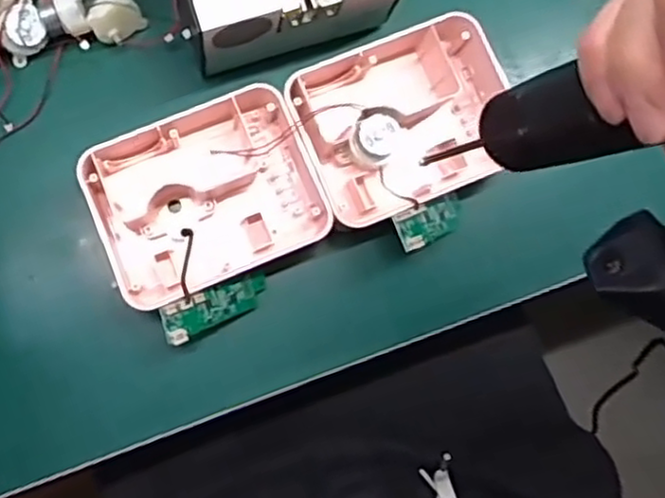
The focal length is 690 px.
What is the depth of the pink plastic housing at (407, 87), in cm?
42.7
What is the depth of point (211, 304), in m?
0.401
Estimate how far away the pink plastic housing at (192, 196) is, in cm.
41.5
